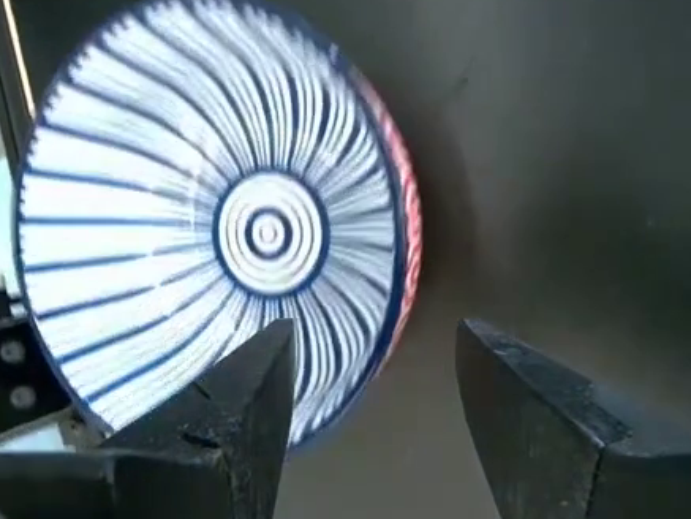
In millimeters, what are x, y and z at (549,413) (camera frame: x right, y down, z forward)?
(28, 21, 70)

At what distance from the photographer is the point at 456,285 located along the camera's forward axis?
0.164 metres

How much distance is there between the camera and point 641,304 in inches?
5.70

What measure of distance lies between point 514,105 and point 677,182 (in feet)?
0.160

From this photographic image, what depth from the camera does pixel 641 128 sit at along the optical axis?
0.142 meters

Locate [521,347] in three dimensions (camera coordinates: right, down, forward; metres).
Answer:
(0.031, 0.016, 0.092)

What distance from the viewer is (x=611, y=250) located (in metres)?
0.147

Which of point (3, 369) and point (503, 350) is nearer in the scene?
point (503, 350)

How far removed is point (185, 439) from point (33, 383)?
17.0 centimetres

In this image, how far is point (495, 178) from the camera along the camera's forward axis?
15.7 centimetres

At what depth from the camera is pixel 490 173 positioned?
0.158 metres

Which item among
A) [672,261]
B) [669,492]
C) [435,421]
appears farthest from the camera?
[435,421]

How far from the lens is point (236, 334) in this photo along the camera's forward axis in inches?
7.15

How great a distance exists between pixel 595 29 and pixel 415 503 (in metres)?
0.157

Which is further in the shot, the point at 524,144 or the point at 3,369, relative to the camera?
the point at 3,369

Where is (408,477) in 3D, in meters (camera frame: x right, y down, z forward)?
(0.021, 0.074, 0.175)

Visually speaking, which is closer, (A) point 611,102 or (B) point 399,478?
(A) point 611,102

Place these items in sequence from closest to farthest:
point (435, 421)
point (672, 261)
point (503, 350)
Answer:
point (503, 350) → point (672, 261) → point (435, 421)

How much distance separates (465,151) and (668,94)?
2.17 inches

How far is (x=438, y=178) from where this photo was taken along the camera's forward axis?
164mm

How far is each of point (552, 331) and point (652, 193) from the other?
0.047 metres

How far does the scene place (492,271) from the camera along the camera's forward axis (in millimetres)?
160

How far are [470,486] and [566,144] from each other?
0.110m
